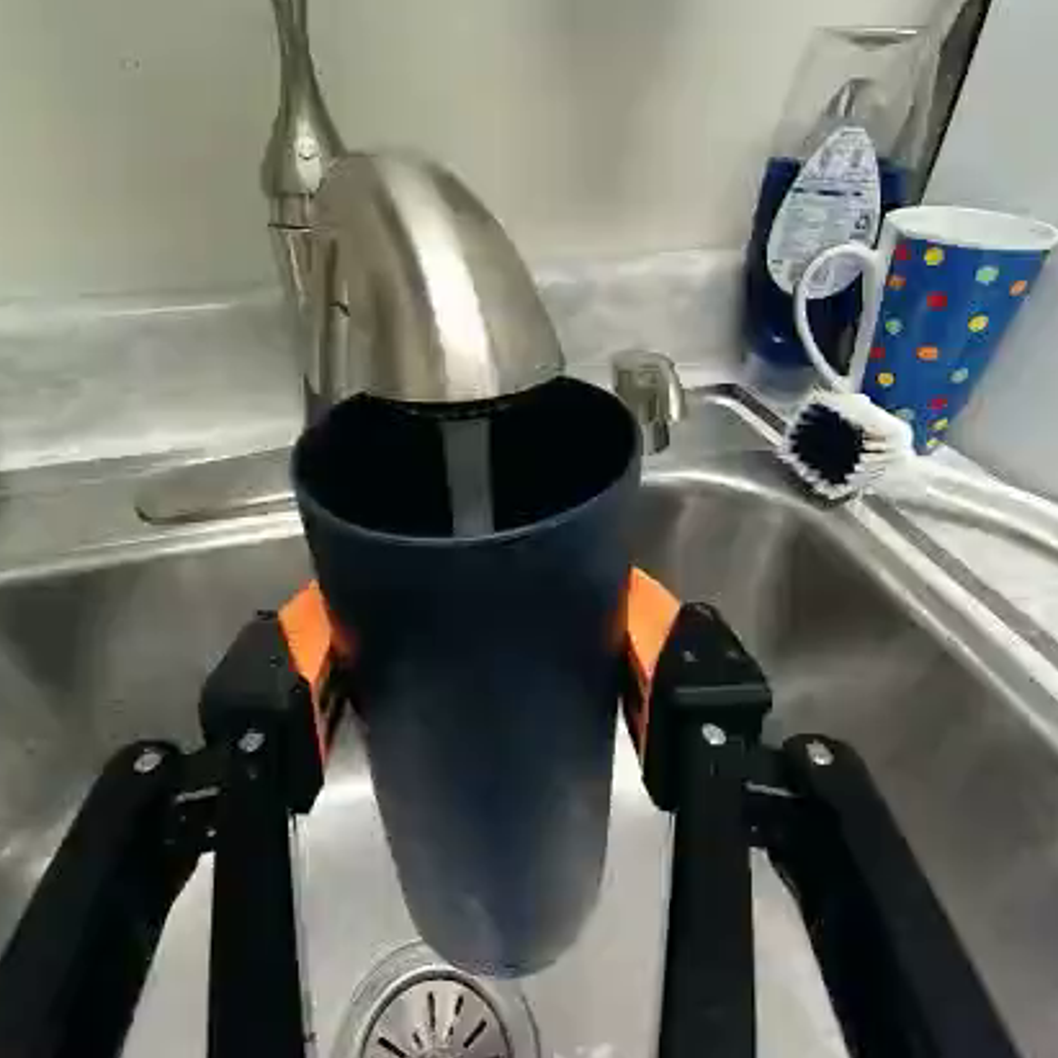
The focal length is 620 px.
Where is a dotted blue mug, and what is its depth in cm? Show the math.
Position in the image: (953, 271)
Opposite edges: (831, 250), (998, 346)
Size in pixels = √((998 − 831)² + (346 − 250)²) = 193 px
True size ≈ 11.0 cm
Depth = focal length × true size / size in pixels = 620 × 11.0 / 193 = 35.3 cm
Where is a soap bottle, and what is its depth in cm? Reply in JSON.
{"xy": [832, 176], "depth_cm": 39.0}
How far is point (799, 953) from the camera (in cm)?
34.0
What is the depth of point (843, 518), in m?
0.36
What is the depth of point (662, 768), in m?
0.13
